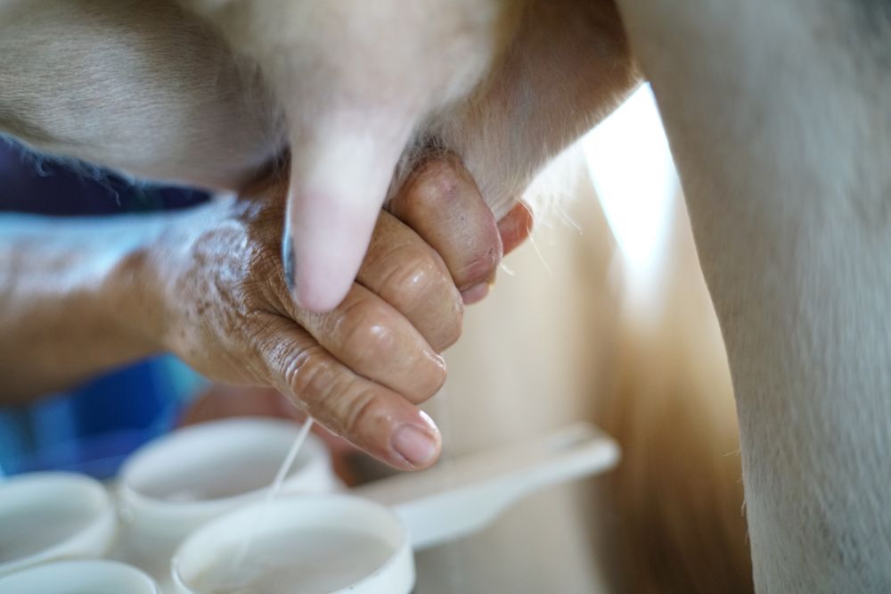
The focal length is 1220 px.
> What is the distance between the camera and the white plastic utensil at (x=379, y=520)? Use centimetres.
The camera is 38.8 centimetres from the white plastic utensil at (x=379, y=520).
